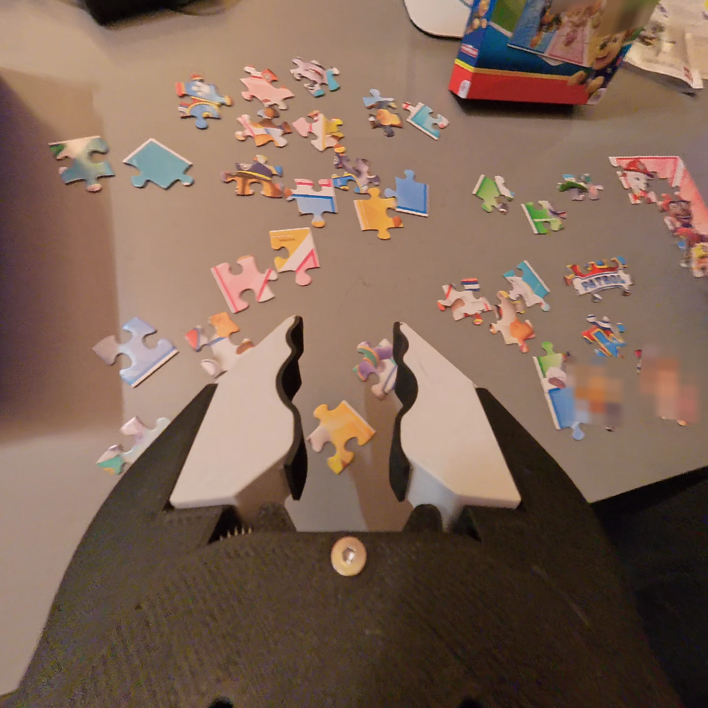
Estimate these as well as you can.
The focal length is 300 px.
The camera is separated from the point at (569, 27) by 28.5 cm.
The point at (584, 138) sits 35.6 cm from the camera.
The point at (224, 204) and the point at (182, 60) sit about 15.7 cm from each other.
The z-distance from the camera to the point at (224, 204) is 24.5 cm.
